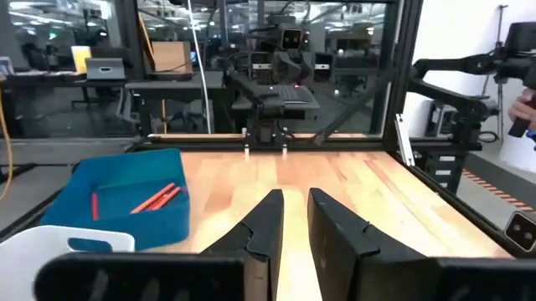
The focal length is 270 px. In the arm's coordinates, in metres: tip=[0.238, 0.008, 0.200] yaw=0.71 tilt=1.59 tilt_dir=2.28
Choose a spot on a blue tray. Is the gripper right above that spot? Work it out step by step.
Blue tray: at (126, 221)
Where the gripper would land: below the picture
Offset right in the picture ~ -0.202 m
Offset up in the picture ~ 0.219 m
Picture right, in the arm's axes = (cos(yaw), sin(yaw)) = (cos(0.71), sin(0.71)) = (0.758, 0.652)
Picture up, in the arm's axes = (-sin(yaw), cos(yaw)) = (-0.652, 0.758)
Move = offset right * picture right + offset up * picture up = -0.202 * (0.758, 0.652) + 0.219 * (-0.652, 0.758) = (-0.296, 0.034) m
Goal = tip + move = (0.238, 0.008) + (-0.296, 0.034) = (-0.058, 0.042) m
Distance to move = sqrt((-0.296)**2 + 0.034**2) = 0.298 m
Lined up (within 0.02 m)? 0.298 >= 0.02, so no
